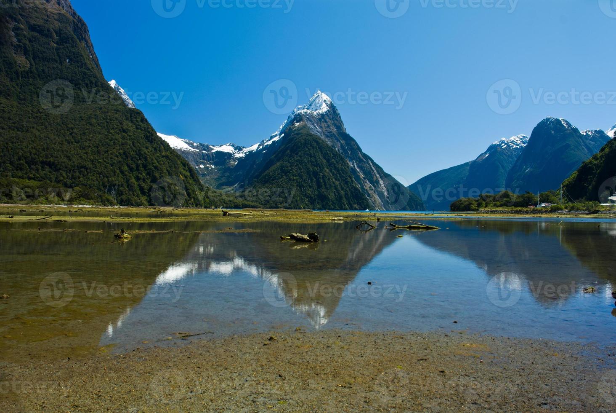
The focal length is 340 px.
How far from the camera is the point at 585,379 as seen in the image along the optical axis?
777 centimetres

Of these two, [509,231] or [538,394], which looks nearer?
[538,394]

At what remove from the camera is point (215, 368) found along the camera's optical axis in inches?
315

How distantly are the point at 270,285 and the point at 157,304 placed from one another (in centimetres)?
545

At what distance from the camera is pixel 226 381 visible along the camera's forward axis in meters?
7.39

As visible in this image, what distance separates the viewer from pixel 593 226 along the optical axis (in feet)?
223

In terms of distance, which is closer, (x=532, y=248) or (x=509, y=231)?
(x=532, y=248)

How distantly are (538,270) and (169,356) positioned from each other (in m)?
22.8

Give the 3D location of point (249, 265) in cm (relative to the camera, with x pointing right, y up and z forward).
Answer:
(-383, -386, 2241)

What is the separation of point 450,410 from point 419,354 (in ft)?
8.72

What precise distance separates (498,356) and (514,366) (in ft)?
1.96

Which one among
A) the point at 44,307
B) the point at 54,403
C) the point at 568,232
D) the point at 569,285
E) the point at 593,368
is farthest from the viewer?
the point at 568,232

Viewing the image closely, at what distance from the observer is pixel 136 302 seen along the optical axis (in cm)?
1331

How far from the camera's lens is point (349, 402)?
6559 millimetres

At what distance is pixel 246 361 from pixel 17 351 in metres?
5.86

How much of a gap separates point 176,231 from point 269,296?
3428cm

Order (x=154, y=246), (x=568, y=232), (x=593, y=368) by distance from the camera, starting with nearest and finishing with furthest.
(x=593, y=368)
(x=154, y=246)
(x=568, y=232)

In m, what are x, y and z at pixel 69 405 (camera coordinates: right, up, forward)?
(-4.40, -3.66, 6.33)

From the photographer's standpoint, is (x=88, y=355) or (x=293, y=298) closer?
(x=88, y=355)

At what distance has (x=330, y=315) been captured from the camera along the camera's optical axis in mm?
12406

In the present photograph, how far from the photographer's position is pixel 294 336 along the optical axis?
10297mm

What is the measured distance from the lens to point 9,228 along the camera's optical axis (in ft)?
136

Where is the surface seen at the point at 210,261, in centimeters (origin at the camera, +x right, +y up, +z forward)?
(-669, -377, 2358)
